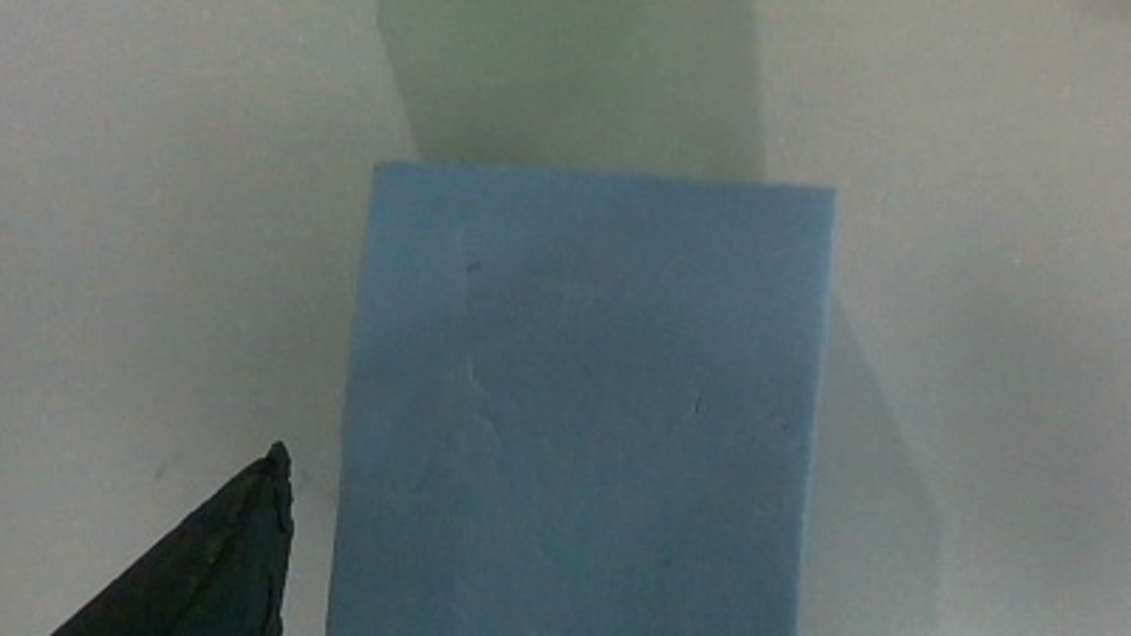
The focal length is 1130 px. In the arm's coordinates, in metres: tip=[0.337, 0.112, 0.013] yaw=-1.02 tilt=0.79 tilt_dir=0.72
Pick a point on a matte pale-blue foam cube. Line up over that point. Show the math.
Matte pale-blue foam cube: at (578, 419)
Going straight down, the gripper lands at: (731, 481)
Error right in the image ≈ -0.017 m
Error up in the image ≈ 0.006 m
Image right, in the arm's axes = (cos(yaw), sin(yaw)) = (cos(-1.02), sin(-1.02)) = (0.523, -0.852)
Image up, in the arm's axes = (-sin(yaw), cos(yaw)) = (0.852, 0.523)
Move = error right × image right + error up × image up = -0.017 × (0.523, -0.852) + 0.006 × (0.852, 0.523) = (-0.004, 0.018) m
Goal = tip + move = (0.337, 0.112) + (-0.004, 0.018) = (0.333, 0.130) m
Distance to move = √((-0.004)² + 0.018²) = 0.018 m
Lined up already (within 0.02 m)? 0.018 < 0.02, so yes
